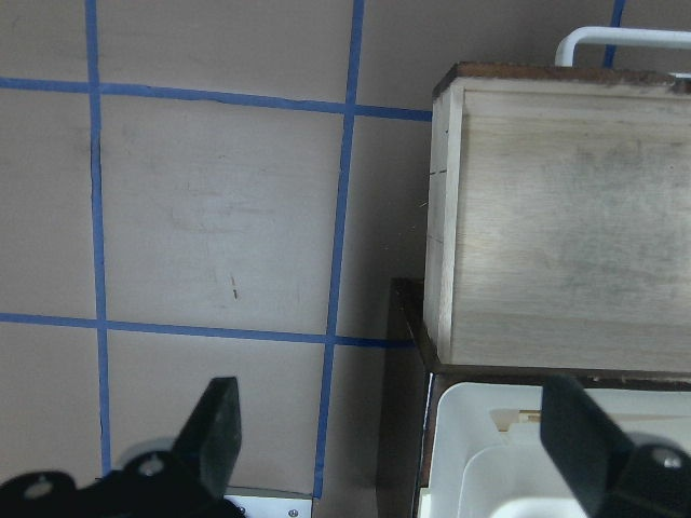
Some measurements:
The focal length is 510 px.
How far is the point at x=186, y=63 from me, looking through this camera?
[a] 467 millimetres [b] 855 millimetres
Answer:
[a] 467 millimetres
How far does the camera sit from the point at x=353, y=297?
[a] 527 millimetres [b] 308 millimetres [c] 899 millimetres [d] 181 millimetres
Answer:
[a] 527 millimetres
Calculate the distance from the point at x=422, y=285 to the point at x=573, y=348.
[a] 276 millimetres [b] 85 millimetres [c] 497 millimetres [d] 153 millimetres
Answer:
[d] 153 millimetres
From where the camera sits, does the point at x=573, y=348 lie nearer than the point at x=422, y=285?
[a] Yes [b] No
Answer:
[a] Yes
